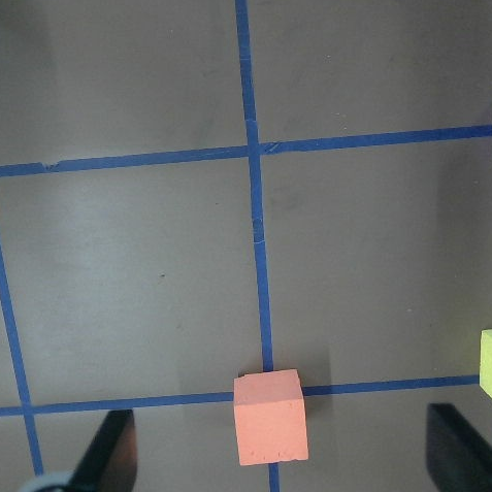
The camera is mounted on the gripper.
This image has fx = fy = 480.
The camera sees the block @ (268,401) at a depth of 41.4 cm.
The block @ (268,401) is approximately 6.0 cm in width.
